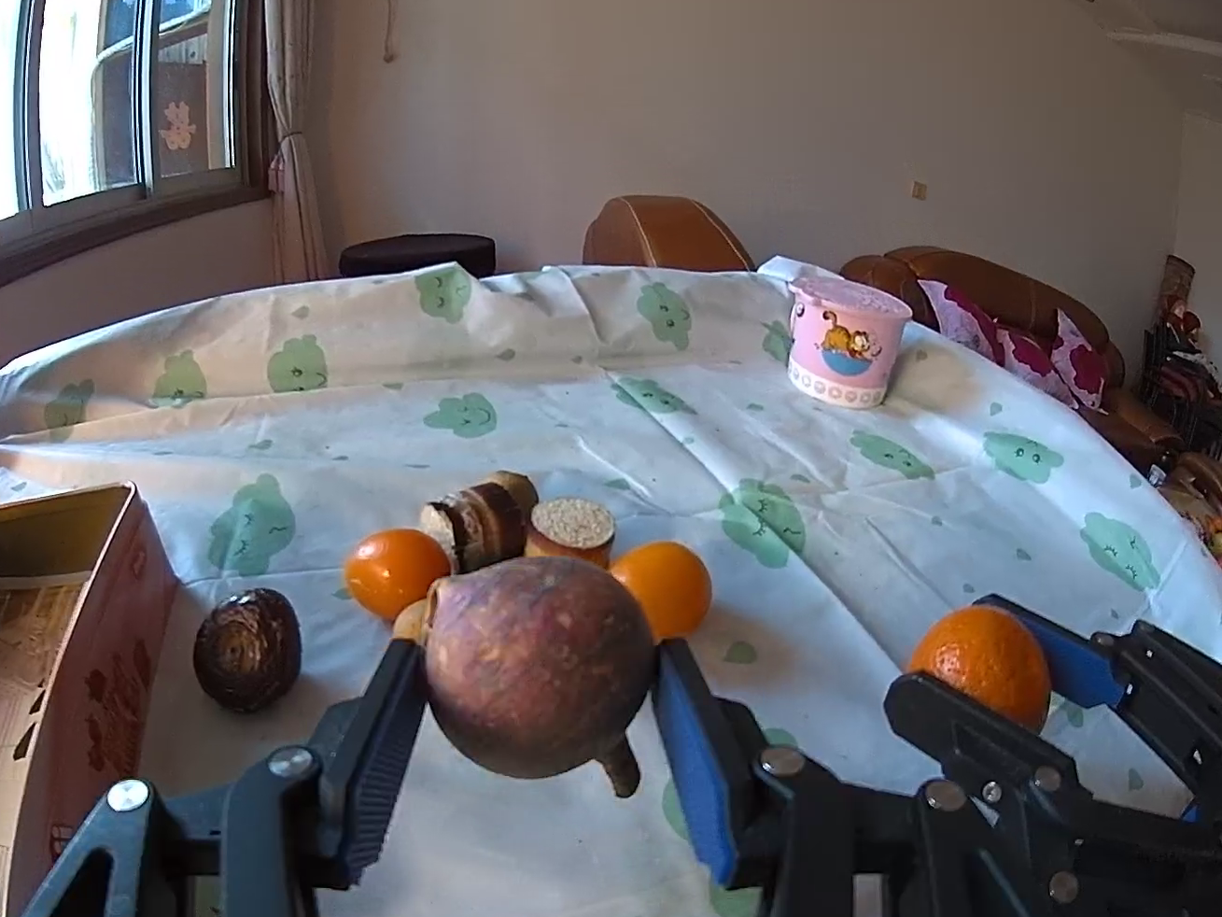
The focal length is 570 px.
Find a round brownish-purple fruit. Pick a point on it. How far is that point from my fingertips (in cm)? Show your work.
Where the fingertips would meet: pixel (536, 656), depth ≈ 13.1 cm
Round brownish-purple fruit: pixel (542, 681), depth ≈ 9.7 cm
Forward = object depth − fingertip depth = 9.7 − 13.1 = -3.4 cm
Right of the fingertips ≈ 0.1 cm
Down from the fingertips ≈ -0.4 cm
Distance = √(forward² + right² + down²) = √((-3.4)² + 0.1² + (-0.4)²) = 3.4 cm
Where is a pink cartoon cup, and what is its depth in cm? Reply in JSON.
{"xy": [843, 345], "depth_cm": 36.7}
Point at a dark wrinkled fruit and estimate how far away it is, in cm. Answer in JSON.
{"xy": [249, 648], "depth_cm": 15.9}
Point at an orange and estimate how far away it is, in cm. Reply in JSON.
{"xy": [984, 663], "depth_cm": 10.1}
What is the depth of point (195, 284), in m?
1.542
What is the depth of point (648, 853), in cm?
13.1
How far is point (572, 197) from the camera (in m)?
2.198
